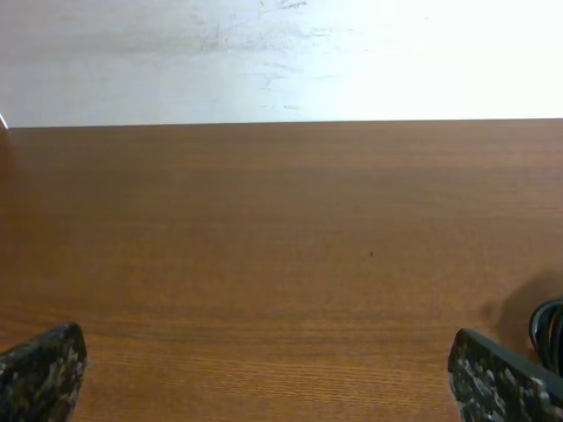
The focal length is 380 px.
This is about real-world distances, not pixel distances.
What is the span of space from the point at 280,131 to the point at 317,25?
15.8 centimetres

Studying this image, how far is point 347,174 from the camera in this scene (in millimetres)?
477

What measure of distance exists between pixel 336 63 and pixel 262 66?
11.0cm

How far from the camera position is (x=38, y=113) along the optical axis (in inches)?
25.32

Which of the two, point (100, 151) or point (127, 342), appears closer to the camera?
point (127, 342)

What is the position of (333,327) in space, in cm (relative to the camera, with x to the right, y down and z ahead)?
(4.0, 9.0, 29.3)

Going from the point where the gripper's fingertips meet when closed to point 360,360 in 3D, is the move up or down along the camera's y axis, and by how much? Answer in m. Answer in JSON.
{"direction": "down", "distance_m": 0.072}

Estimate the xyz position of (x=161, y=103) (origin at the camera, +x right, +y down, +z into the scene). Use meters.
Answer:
(-0.197, -0.175, 0.618)

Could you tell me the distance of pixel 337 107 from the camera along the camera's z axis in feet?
1.969

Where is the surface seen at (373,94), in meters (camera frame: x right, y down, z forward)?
(0.140, -0.178, 0.583)

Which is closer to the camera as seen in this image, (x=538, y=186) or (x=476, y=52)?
(x=538, y=186)

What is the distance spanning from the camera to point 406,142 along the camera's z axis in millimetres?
541

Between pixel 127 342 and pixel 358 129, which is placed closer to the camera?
pixel 127 342

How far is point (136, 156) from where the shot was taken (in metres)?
0.546

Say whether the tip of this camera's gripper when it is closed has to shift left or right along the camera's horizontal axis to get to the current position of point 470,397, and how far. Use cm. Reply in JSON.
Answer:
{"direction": "right", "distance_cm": 4.6}

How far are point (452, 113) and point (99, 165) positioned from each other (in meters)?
0.531

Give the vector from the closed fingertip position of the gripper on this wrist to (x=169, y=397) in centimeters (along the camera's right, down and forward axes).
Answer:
(-7.3, 9.2, 15.8)

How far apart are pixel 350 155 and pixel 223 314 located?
29.7 centimetres

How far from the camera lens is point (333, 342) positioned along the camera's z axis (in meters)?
0.283

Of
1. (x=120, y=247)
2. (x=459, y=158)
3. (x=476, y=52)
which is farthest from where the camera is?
(x=476, y=52)

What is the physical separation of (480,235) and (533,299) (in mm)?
82

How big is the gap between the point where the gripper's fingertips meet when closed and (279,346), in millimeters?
198

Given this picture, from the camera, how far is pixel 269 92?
1.946 ft

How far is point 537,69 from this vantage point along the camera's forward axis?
54.3 centimetres

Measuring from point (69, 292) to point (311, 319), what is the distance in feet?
0.710

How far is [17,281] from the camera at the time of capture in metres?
0.348

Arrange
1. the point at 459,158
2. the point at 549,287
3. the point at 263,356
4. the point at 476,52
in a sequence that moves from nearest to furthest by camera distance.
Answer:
the point at 263,356 < the point at 549,287 < the point at 459,158 < the point at 476,52
